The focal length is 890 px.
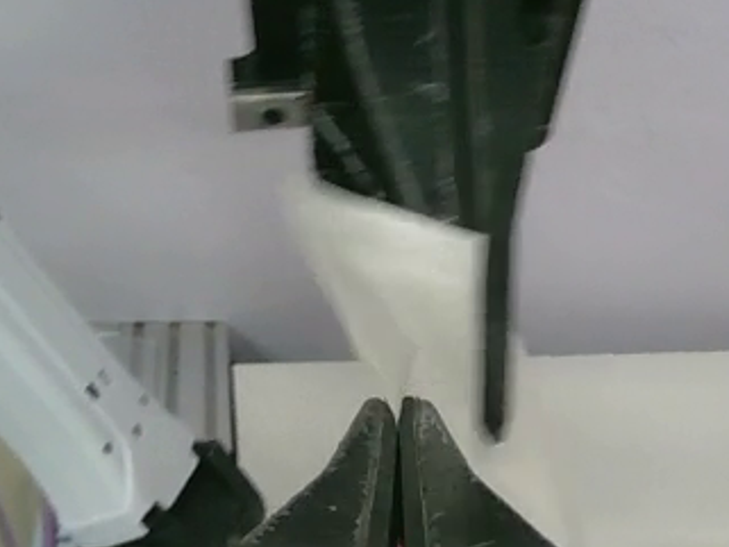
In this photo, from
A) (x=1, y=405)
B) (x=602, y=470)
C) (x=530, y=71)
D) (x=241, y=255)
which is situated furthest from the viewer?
(x=241, y=255)

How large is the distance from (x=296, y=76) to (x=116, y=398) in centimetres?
25.7

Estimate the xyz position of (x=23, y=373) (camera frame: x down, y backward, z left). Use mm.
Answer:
(44, -395, 150)

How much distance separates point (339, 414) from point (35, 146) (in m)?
0.30

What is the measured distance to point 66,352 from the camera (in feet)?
1.34

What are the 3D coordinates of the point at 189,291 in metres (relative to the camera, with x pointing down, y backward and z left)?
(0.016, -0.757, 0.147)

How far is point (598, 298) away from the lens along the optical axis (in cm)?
81.5

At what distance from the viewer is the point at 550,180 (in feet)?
2.42

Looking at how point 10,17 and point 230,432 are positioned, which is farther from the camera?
point 230,432

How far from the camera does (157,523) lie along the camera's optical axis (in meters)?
0.42

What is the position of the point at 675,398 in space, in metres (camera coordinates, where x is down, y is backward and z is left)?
(0.108, -0.754, -0.270)

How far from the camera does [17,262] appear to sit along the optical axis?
1.316ft

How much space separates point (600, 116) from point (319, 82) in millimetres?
560

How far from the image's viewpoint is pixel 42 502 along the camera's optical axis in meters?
0.61

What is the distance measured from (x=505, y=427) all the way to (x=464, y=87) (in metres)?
0.07

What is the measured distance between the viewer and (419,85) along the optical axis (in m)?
0.16

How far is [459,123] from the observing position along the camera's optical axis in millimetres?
163

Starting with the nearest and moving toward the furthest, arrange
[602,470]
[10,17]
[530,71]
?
1. [530,71]
2. [10,17]
3. [602,470]

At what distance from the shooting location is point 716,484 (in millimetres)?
674

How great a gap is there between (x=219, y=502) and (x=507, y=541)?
386 mm

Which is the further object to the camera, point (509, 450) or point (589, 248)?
point (589, 248)

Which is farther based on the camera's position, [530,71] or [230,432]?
[230,432]

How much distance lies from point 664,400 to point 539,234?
17.9 cm
